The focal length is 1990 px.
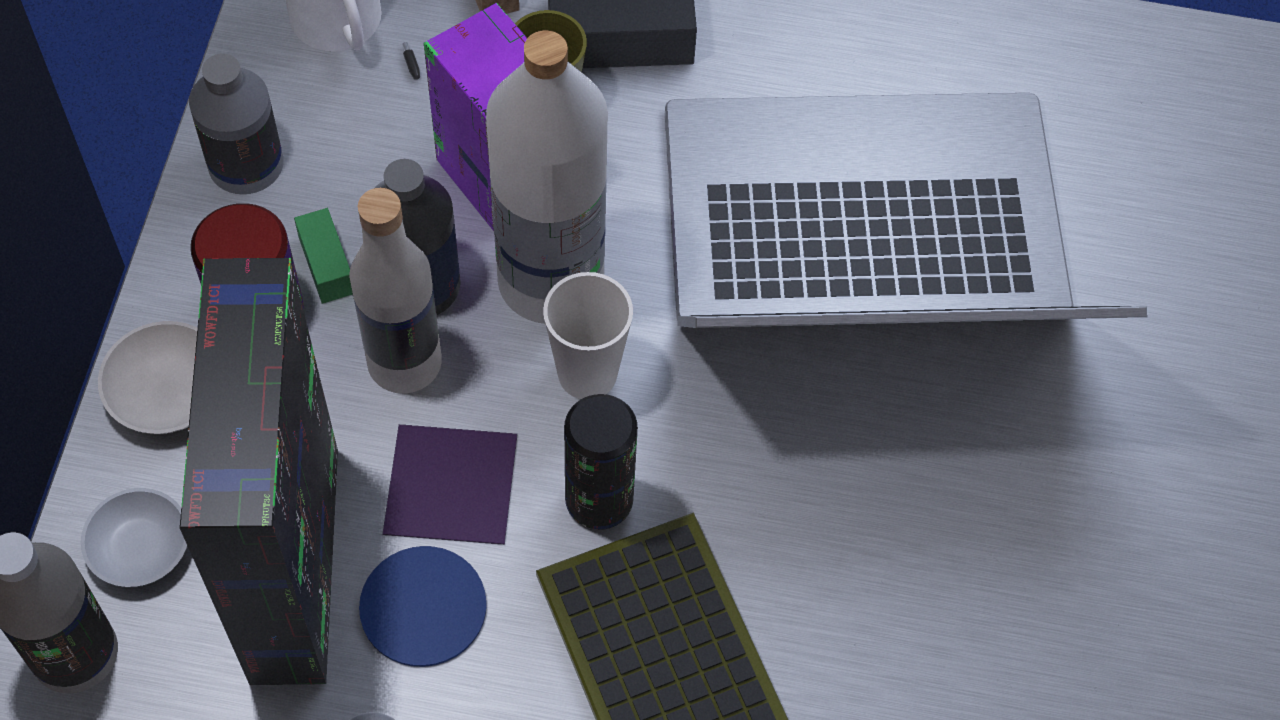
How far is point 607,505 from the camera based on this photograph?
1.50m

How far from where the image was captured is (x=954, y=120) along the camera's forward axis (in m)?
1.71

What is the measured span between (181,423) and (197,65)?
52.71 inches

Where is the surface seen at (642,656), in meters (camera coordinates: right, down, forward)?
(0.002, 0.219, 1.473)

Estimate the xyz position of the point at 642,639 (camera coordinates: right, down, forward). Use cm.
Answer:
(0.2, 20.8, 148.0)

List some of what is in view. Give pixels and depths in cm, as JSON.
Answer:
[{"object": "bowl", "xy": [133, 537], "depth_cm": 152.0}, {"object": "can", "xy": [600, 461], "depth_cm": 142.5}]

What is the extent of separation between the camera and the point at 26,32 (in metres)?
2.17

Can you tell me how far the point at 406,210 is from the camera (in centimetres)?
150.8

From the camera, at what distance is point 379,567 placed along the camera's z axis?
1514 mm

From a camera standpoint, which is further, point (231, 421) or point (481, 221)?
point (481, 221)

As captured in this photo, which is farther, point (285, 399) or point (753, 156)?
point (753, 156)

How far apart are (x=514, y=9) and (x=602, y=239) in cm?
30.8

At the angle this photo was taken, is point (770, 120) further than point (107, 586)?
Yes

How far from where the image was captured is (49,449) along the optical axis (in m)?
2.47

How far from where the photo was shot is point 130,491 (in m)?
1.52

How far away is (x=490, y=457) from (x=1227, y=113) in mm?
718

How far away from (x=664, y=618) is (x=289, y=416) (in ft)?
1.15

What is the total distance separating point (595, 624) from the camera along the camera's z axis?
1.48m
